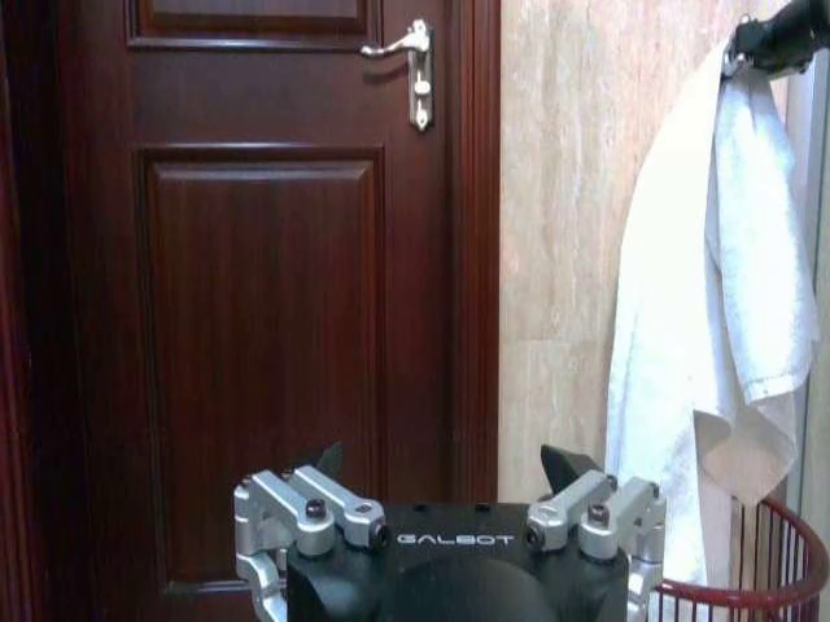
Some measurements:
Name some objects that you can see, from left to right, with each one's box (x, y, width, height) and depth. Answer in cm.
1. brown wooden door: [60, 0, 416, 622]; 77.9 cm
2. red laundry basket: [656, 499, 173, 123]; 65.1 cm

